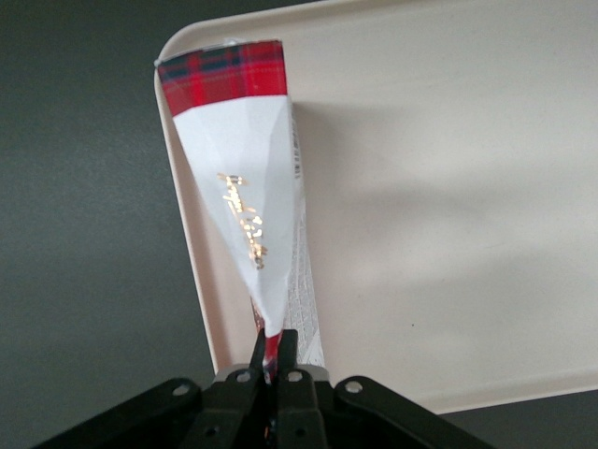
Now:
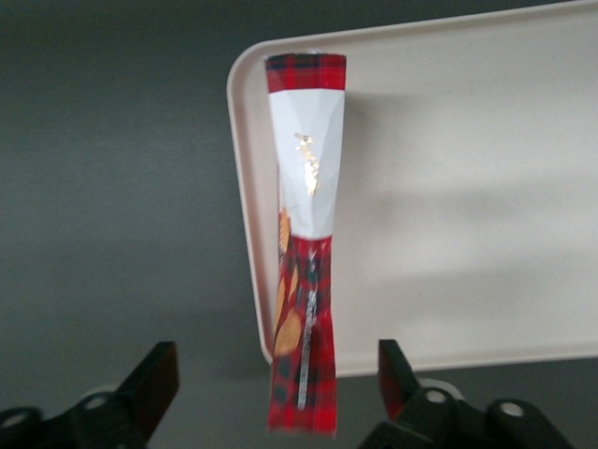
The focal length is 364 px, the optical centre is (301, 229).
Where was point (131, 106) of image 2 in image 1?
[33, 112]
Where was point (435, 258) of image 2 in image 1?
[426, 278]
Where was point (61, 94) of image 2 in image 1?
out of view
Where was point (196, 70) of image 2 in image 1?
[114, 64]
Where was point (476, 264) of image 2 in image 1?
[475, 281]
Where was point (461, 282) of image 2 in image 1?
[459, 305]
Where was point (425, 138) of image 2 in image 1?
[404, 133]
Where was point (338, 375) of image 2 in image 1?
hidden
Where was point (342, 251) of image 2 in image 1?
[312, 277]
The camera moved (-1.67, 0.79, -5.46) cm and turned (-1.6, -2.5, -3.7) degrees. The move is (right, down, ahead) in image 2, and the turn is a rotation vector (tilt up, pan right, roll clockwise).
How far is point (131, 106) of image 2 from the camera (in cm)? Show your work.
Same point in image 1: (33, 112)
Lens distortion: small
Corrected for the turn = (33, 112) rotated by (1.6, 2.5, 3.7) degrees = (62, 88)
Disparity in x = 62 − 131 = -69 px
Pixels from centre = 62 − 301 = -239 px
Depth = (focal length × move right − pixels from centre × move ahead) / disparity = (364 × (-1.67) − (-239) × (-5.46)) / (-69) = (-607.88 − 1304.94) / (-69) = -1912.82 / (-69) = 27.7 cm
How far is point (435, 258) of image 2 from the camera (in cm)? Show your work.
Same point in image 1: (426, 278)
Lens distortion: small
Corrected for the turn = (426, 278) rotated by (1.6, 2.5, 3.7) degrees = (440, 277)
Disparity in y = 277 − 258 = 19 px
Pixels from centre = 277 − 229 = 48 px
Depth = (focal length × move down − pixels from centre × move ahead) / disparity = (364 × 0.79 − 48 × (-5.46)) / 19 = (287.56 − (-262.08)) / 19 = 549.64 / 19 = 28.9 cm
